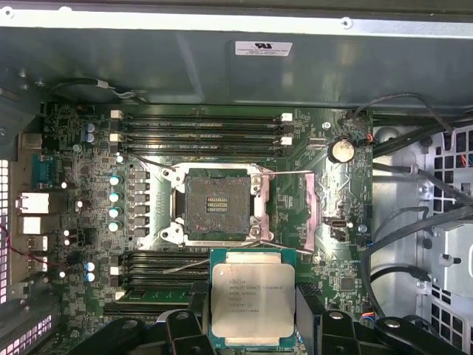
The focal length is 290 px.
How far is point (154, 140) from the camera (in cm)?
26.8
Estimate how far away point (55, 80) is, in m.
0.21
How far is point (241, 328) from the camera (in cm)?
14.6
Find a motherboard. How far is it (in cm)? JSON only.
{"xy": [161, 186], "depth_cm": 26.9}
